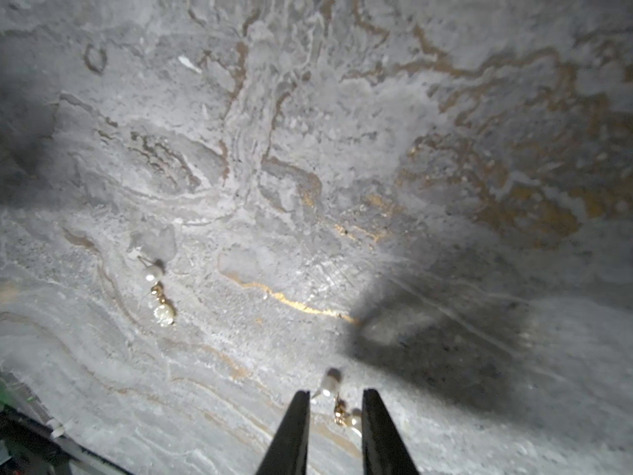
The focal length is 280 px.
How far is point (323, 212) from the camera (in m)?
0.102
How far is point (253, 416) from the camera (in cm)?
14.3
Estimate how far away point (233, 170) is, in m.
0.111
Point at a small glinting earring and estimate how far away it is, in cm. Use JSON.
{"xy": [165, 313], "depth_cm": 14.3}
